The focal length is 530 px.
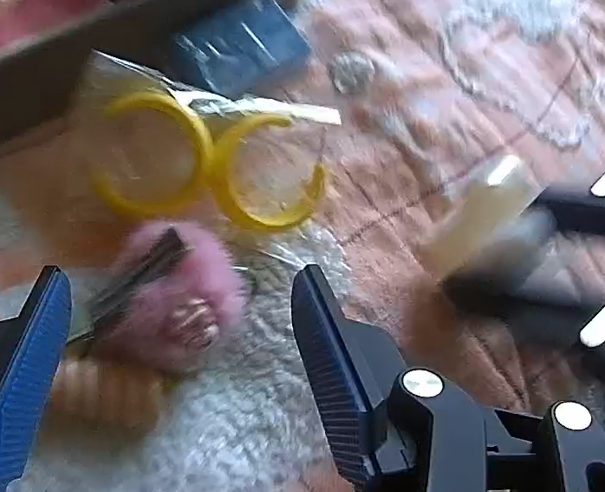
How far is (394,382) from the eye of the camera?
0.09 metres

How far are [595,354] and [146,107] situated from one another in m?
0.14

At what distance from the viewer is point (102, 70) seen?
0.14 metres

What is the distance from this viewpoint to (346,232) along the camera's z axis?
0.18m

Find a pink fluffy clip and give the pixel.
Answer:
(188, 285)

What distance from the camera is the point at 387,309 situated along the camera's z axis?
6.79 inches

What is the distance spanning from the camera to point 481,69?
23.0 cm

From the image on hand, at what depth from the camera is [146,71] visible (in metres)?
0.14

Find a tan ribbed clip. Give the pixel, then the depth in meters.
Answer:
[106,393], 0.129 meters

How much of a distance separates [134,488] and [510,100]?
213mm

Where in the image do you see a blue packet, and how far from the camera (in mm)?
(240,42), 164 mm

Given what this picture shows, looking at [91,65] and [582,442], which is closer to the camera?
[582,442]

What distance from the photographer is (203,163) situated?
14.8cm

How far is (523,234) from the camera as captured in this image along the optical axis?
0.14 m

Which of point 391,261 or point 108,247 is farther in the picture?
point 391,261

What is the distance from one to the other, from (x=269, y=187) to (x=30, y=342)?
0.10 metres

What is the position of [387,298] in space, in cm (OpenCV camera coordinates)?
(2.8, 1.7, 17.4)

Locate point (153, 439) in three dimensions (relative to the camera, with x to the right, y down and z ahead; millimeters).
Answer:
(-38, 55, 137)

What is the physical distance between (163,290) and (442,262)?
8.0 centimetres
